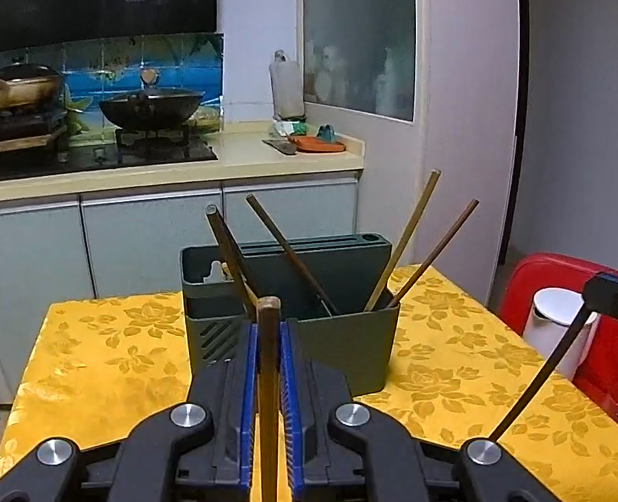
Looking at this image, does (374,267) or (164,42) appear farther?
(164,42)

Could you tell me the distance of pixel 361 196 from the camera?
1.179 m

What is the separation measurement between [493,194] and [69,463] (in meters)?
1.112

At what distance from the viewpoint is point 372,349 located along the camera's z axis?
42.6 centimetres

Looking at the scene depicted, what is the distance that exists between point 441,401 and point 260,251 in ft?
0.859

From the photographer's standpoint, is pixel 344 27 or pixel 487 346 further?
pixel 344 27

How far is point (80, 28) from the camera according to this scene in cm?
108.5

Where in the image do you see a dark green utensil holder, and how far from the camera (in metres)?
(332, 325), 0.396 metres

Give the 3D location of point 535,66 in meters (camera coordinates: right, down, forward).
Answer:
(1.272, -0.982, 1.933)

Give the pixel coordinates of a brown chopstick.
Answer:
(269,461)

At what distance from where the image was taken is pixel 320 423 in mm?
79

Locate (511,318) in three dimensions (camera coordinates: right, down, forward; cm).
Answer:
(46.4, 15.6, 88.4)

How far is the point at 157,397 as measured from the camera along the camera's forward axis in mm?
425

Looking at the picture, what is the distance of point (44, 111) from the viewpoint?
988 millimetres

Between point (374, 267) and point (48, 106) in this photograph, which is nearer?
point (374, 267)

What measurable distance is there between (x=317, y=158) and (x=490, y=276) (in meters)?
0.593

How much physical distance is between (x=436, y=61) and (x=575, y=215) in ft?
5.222

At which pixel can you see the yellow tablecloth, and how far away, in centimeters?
[98,345], 49.7 centimeters

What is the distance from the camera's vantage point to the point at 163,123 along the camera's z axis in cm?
112.3

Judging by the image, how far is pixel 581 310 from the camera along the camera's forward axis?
0.189 metres
